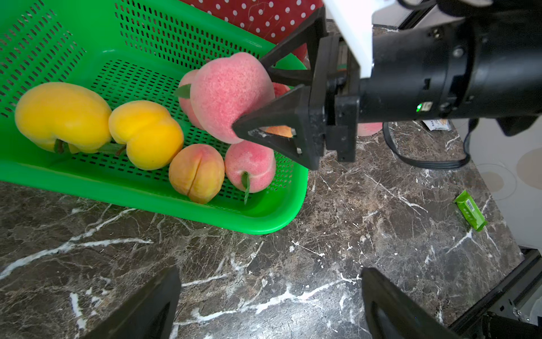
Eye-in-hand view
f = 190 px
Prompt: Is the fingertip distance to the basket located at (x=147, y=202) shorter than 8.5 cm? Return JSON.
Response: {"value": false}

